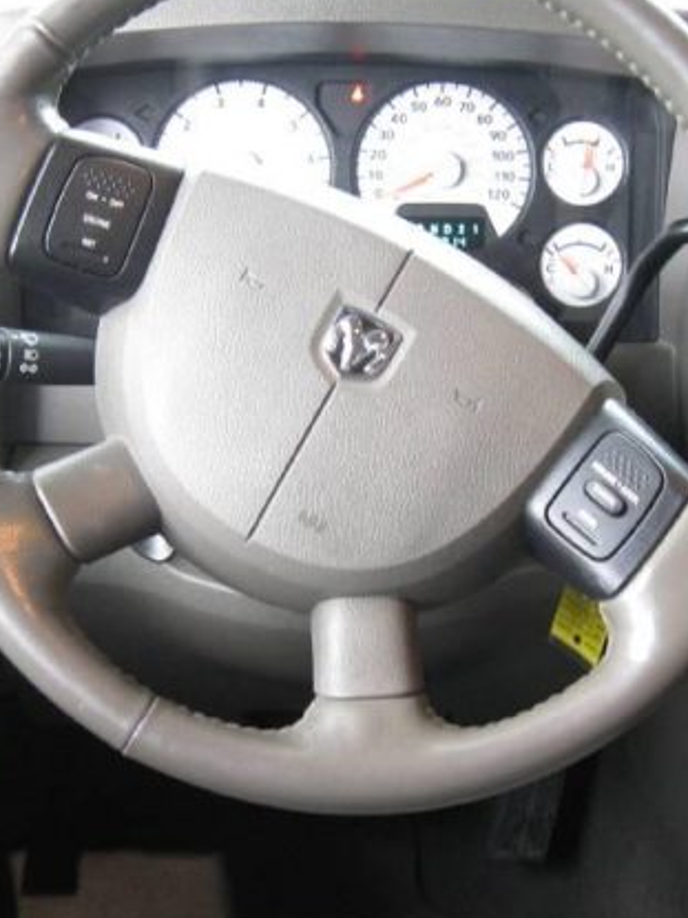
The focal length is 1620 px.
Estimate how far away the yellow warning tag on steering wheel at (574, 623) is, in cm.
105.0
